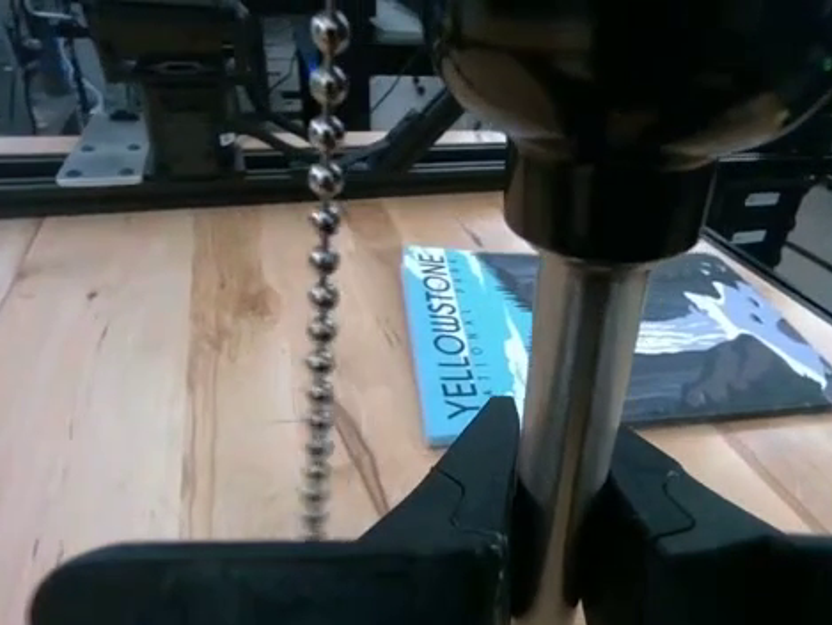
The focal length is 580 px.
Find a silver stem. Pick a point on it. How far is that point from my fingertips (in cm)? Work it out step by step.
Where the fingertips would meet: at (547, 423), depth ≈ 11.0 cm
Silver stem: at (589, 295), depth ≈ 6.2 cm
Ahead = object depth - fingertip depth = 6.2 - 11.0 = -4.8 cm
Right of the fingertips ≈ 0.0 cm
Down from the fingertips ≈ -2.2 cm
Total distance = sqrt(ahead^2 + right^2 + down^2) = sqrt((-4.8)^2 + 0.0^2 + (-2.2)^2) = 5.3 cm
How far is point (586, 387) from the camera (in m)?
0.066
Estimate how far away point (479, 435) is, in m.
0.084
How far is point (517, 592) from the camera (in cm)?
7.9
